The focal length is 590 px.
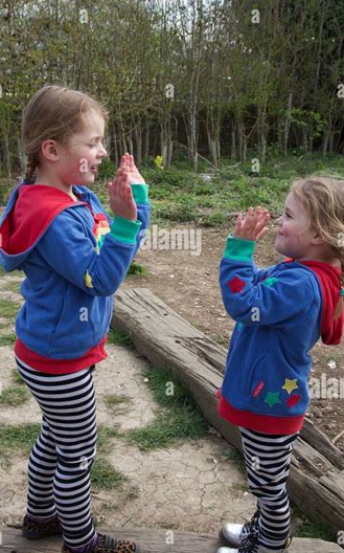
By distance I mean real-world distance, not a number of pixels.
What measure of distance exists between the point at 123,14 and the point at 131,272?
9.21 metres

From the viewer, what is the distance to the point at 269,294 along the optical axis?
65.4 inches

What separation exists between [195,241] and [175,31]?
8769 millimetres

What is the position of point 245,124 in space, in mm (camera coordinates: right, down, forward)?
(2279, -4737, 18151)

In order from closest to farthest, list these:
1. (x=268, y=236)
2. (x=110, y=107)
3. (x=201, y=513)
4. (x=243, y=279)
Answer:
(x=243, y=279) < (x=201, y=513) < (x=268, y=236) < (x=110, y=107)

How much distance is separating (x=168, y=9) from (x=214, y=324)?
1185 centimetres

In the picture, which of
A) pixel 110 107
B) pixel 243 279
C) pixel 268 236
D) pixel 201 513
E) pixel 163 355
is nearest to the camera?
pixel 243 279

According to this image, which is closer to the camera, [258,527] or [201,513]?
[258,527]

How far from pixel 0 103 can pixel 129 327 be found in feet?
28.2

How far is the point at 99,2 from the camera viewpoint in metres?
12.5

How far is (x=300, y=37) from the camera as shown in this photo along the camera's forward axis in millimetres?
16434

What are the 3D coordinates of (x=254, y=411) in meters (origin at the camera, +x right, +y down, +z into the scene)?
(0.25, 0.41, 1.78)

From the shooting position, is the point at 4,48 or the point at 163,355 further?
the point at 4,48

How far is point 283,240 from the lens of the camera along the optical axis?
69.9 inches

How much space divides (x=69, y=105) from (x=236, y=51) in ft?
47.6

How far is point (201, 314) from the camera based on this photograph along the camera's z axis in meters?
4.99

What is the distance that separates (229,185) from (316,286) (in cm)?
1011

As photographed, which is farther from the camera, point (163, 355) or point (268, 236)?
point (268, 236)

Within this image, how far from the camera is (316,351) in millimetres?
4246

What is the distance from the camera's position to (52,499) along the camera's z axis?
2.15 m

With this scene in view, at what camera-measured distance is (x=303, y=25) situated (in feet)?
55.0

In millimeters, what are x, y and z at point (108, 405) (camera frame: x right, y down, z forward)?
(-382, 774, 3524)

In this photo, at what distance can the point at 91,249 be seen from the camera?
5.45 feet
